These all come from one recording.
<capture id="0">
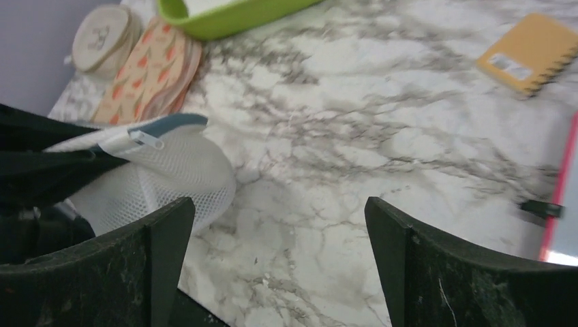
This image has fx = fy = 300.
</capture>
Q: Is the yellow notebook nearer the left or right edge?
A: right
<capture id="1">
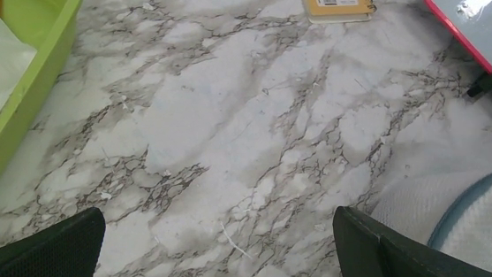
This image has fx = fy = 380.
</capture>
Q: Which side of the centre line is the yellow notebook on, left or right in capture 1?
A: right
